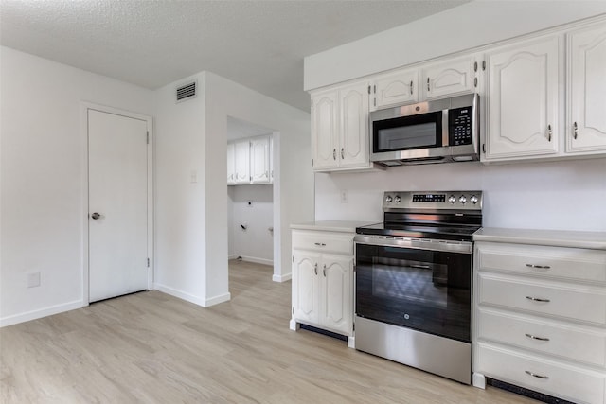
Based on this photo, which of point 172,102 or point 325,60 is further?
point 172,102

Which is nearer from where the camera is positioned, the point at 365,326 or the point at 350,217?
the point at 365,326

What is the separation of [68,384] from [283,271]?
2.68m

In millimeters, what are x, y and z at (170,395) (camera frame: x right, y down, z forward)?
(-765, 1118, 1789)

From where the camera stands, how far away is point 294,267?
2.67 meters

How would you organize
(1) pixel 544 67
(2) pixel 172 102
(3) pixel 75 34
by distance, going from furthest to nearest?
(2) pixel 172 102 → (3) pixel 75 34 → (1) pixel 544 67

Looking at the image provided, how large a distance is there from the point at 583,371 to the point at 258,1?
115 inches

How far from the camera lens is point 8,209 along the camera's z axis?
2.76 metres

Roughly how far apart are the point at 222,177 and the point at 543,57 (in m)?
2.90

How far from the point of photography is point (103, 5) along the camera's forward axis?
7.04 feet

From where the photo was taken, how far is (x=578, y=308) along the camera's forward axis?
1.62 m

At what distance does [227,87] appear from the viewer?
11.5ft

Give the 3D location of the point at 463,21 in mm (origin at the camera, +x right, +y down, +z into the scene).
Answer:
(1118, -1259, 2152)

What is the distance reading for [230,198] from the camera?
5898mm

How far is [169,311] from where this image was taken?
3.11m

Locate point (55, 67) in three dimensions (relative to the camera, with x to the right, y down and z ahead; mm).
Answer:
(-2458, -1335, 3068)

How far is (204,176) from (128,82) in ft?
5.04

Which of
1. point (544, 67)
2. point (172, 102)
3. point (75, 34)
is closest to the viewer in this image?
point (544, 67)

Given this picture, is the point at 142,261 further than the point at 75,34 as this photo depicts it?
Yes

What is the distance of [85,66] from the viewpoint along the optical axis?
10.4 ft

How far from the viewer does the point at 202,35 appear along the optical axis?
2.57m

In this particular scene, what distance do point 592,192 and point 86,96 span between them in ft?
14.7

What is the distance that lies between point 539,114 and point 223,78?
2916 mm
